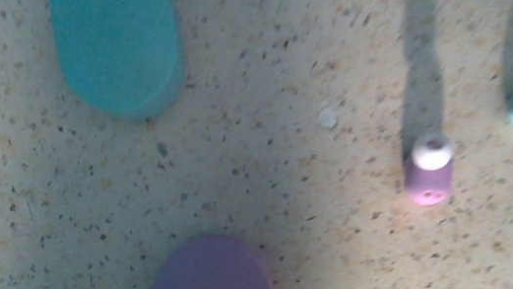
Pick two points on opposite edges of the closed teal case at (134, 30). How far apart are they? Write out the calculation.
Actual span ≈ 4.1 cm
Endpoints: (54, 42), (178, 25)
Span in pixels = √((178 - 54)² + (42 - 25)²) = 125 px
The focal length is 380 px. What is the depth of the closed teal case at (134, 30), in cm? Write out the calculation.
Distance = focal length · actual span / span in pixels = 380 · 4.1 / 125 = 12.5 cm
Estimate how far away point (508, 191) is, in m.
0.14
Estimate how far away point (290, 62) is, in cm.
14.6
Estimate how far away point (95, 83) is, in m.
0.12
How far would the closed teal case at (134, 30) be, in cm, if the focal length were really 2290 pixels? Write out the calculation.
Distance = focal length · actual span / span in pixels = 2290 · 4.1 / 125 = 75.1 cm
